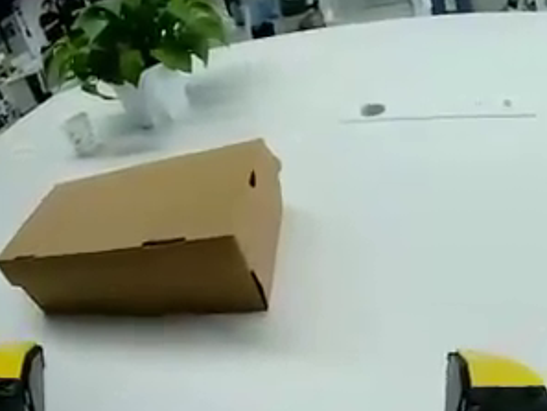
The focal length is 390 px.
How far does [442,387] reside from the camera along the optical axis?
23.5cm

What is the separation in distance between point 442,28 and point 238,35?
153.18 inches

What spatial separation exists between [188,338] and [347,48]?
0.772 meters

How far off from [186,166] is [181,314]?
0.149 meters

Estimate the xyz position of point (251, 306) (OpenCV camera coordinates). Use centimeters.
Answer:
(-1.9, 9.0, 33.9)

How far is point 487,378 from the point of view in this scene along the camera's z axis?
86 millimetres

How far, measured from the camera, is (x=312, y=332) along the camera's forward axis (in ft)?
1.015

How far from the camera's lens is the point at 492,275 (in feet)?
0.959

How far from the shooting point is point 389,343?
279mm

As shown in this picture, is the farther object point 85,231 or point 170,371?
point 85,231

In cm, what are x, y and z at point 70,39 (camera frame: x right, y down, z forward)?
(-40.5, -33.0, 65.6)

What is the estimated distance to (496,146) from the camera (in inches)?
16.67

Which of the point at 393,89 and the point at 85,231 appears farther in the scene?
the point at 393,89

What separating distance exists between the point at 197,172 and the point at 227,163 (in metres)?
0.031

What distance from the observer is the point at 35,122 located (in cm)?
133.7

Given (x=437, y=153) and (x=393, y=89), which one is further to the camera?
(x=393, y=89)

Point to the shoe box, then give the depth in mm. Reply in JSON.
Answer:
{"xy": [153, 225], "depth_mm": 322}

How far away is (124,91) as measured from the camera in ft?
2.425
